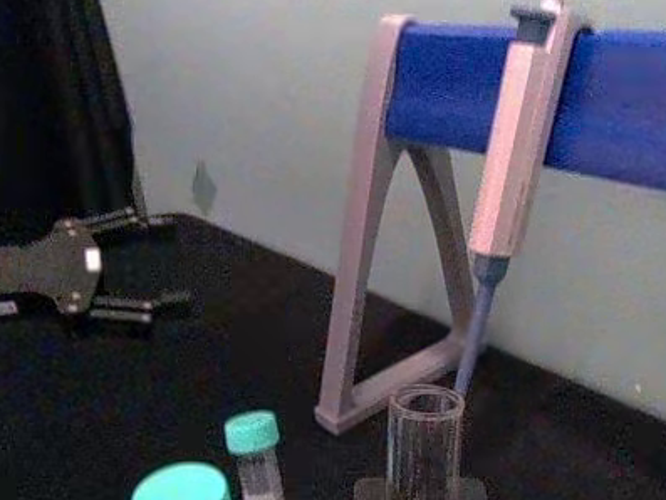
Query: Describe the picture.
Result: A pipette hangs on a stand on a black surface, with capped tubes and a clear open tube in front and a dark robotic gripper at the left.
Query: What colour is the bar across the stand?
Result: The bar across the stand is blue.
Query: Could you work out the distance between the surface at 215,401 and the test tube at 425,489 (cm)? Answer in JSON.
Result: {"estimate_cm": 40.2}
